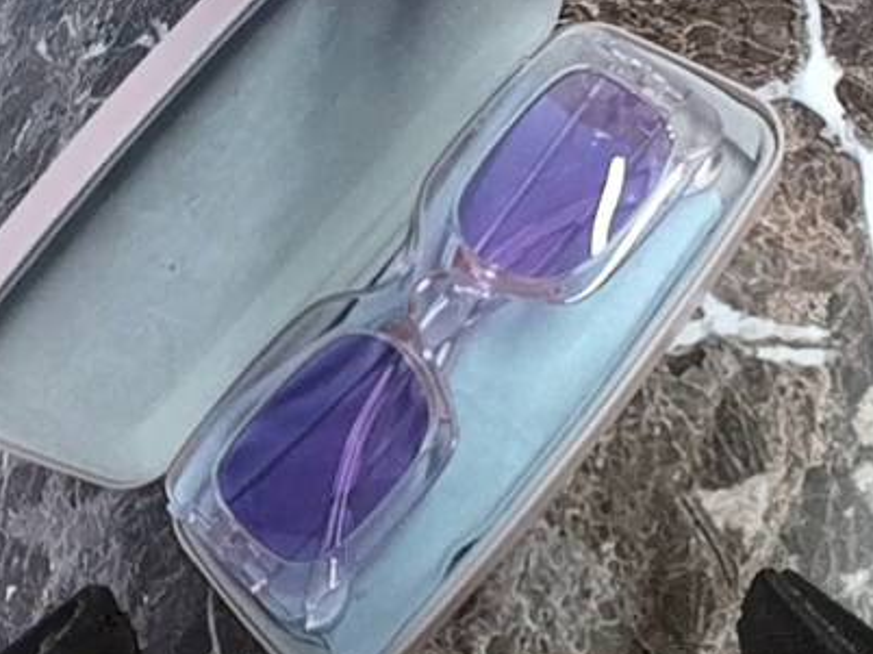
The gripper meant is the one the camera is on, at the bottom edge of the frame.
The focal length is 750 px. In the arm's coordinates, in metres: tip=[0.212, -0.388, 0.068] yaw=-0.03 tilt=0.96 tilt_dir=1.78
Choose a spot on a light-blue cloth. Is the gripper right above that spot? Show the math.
Light-blue cloth: pixel (537, 363)
Where the gripper would land: (529, 621)
Error right in the picture ≈ 0.005 m
Error up in the picture ≈ 0.054 m
Picture right, in the arm's axes = (cos(yaw), sin(yaw)) = (cos(-0.03), sin(-0.03)) = (1.000, -0.030)
Picture up, in the arm's axes = (-sin(yaw), cos(yaw)) = (0.030, 1.000)
Move = error right × picture right + error up × picture up = 0.005 × (1.000, -0.030) + 0.054 × (0.030, 1.000) = (0.007, 0.054) m
New position = tip + move = (0.212, -0.388) + (0.007, 0.054) = (0.219, -0.334) m
Distance to move = √(0.007² + 0.054²) = 0.054 m
Lined up (within 0.02 m)? 0.054 ≥ 0.02, so no
